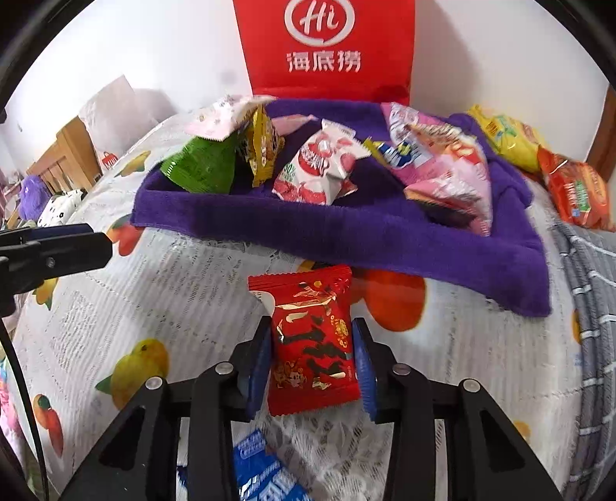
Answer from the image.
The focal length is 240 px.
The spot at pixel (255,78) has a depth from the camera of 27.7 cm.
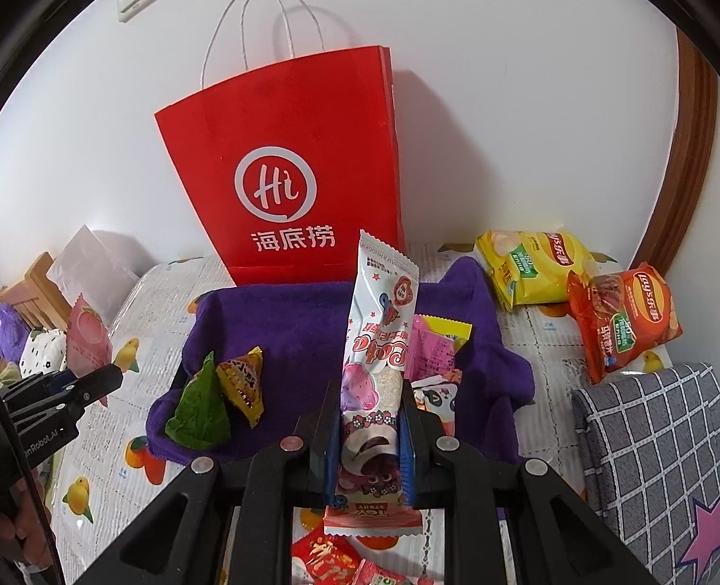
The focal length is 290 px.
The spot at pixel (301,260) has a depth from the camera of 32.8 cm.
